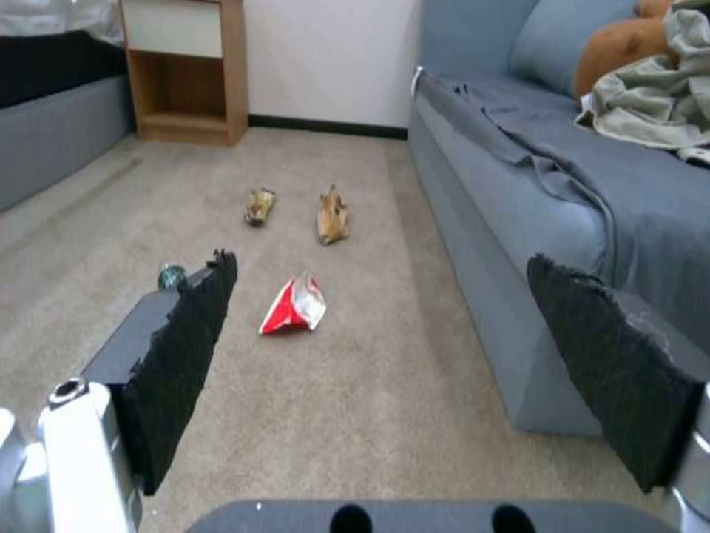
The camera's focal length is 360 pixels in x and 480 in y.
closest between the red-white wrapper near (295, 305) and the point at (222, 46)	red-white wrapper near (295, 305)
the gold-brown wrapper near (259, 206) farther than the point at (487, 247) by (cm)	38
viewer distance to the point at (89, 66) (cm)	130
